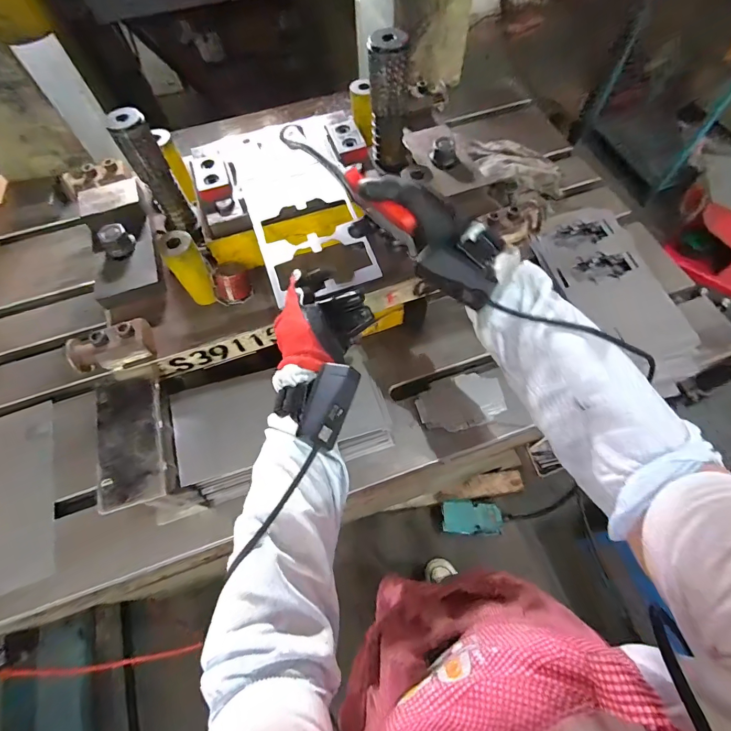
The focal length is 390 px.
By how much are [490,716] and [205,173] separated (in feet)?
1.933

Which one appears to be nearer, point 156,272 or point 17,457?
point 156,272

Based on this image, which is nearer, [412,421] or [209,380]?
[412,421]

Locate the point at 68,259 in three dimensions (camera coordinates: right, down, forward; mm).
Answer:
(-668, -239, 899)

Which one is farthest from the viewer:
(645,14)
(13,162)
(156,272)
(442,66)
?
(645,14)

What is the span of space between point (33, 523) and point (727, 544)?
2.463 ft

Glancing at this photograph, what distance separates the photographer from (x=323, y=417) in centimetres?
31.4

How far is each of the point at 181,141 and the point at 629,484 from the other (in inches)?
55.62

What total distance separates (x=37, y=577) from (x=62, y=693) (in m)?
0.812

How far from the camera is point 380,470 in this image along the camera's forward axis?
535mm

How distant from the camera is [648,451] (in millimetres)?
267

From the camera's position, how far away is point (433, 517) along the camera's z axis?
4.469ft

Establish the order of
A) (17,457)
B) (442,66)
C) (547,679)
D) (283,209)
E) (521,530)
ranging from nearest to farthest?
(547,679), (283,209), (17,457), (442,66), (521,530)

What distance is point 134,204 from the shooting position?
0.592 metres

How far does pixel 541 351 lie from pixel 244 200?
385 millimetres

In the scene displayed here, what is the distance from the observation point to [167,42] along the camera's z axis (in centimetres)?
182.6

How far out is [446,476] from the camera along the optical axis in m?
1.353

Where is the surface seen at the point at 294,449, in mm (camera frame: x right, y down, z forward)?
(-59, 71, 331)

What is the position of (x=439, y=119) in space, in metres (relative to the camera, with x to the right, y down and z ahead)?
(0.188, -0.618, 0.983)

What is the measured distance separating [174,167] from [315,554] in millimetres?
541

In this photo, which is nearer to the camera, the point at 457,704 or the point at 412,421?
the point at 457,704

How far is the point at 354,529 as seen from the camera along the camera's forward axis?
4.251 feet

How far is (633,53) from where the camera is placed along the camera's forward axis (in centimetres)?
201.7
